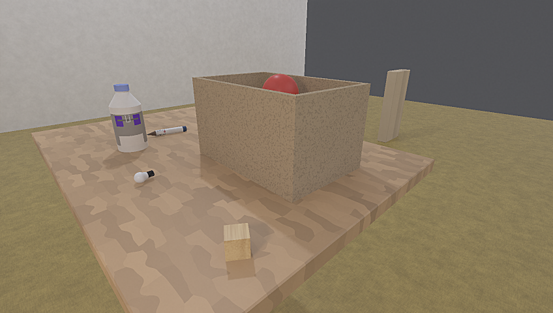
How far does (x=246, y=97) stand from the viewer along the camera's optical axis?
46.1cm

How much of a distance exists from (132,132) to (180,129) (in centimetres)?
16.2

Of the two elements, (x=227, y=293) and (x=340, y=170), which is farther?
(x=340, y=170)

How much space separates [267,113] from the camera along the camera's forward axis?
433 millimetres

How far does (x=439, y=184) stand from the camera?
5.986 feet

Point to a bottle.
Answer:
(128,120)

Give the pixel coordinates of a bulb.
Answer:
(143, 176)

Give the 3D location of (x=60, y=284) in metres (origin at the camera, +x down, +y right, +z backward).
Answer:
(0.489, -0.823, -1.053)

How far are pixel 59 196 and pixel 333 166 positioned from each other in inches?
72.12

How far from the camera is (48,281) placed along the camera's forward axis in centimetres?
106.7

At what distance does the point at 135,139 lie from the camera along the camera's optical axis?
0.64 metres

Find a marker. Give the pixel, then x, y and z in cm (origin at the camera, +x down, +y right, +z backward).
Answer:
(168, 131), at (-7.0, -29.9, -76.4)

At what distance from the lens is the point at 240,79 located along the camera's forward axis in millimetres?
653

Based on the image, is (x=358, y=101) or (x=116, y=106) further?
(x=116, y=106)

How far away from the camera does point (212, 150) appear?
1.970ft

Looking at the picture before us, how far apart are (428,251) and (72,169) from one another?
1.34m

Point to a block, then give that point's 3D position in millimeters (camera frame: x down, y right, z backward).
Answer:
(237, 242), at (98, -45, -316)

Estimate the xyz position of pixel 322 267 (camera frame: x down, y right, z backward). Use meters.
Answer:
(0.459, 0.190, -1.140)

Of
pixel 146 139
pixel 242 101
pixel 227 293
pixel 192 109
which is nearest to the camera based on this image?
pixel 227 293

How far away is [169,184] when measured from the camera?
49.8 cm

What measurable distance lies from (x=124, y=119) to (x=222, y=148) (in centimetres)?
24.4
